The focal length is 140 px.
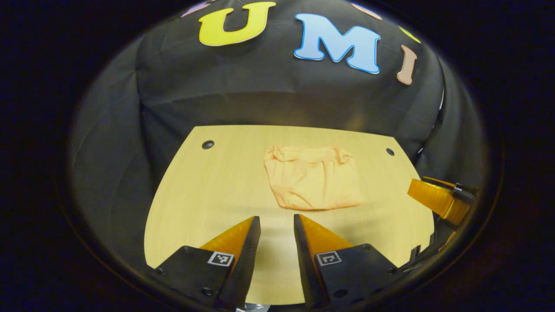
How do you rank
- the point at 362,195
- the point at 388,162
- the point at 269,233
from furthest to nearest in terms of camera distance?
the point at 388,162 → the point at 362,195 → the point at 269,233

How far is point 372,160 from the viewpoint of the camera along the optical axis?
0.49m

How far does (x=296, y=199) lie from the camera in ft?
1.19

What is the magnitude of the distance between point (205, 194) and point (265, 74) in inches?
20.97

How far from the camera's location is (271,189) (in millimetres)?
406

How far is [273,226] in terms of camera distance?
323 mm

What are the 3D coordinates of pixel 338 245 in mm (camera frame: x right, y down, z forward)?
(53, 86, 89)

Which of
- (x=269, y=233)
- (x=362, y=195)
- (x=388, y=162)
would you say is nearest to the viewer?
(x=269, y=233)

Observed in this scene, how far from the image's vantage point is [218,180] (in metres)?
0.42

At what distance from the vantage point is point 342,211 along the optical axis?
347 millimetres

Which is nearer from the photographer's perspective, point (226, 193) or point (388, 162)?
point (226, 193)

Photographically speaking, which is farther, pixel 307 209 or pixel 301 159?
pixel 301 159

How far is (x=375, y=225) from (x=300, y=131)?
0.53 m

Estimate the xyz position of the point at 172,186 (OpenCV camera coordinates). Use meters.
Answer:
(-0.378, 0.115, 0.387)

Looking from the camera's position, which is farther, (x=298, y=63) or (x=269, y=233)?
(x=298, y=63)

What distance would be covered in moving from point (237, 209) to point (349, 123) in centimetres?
62.3

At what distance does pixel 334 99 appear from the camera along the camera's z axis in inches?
19.99

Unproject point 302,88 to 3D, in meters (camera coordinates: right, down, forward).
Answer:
(0.099, -0.317, 0.480)

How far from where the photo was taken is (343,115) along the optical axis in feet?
1.84

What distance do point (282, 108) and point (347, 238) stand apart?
0.60 metres

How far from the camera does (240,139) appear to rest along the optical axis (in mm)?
574

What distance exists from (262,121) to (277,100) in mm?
137

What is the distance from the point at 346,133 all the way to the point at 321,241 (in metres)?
0.64
